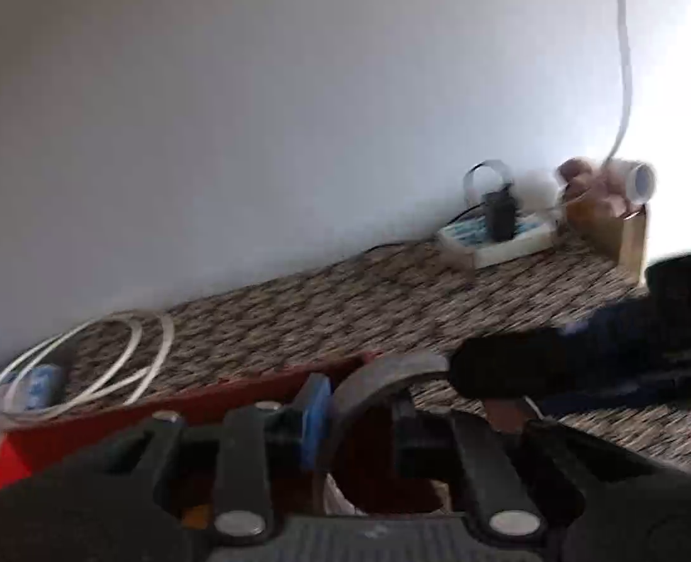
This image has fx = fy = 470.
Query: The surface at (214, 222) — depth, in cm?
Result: Approximately 64.9 cm.
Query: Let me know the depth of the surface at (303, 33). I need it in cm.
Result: 56.9 cm, roughly.
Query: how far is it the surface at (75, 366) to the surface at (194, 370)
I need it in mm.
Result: That's roughly 193 mm.
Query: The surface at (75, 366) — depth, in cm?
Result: Close to 55.3 cm.
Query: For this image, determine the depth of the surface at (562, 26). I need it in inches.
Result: About 25.8 in from the camera.
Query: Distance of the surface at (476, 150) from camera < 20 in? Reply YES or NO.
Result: NO
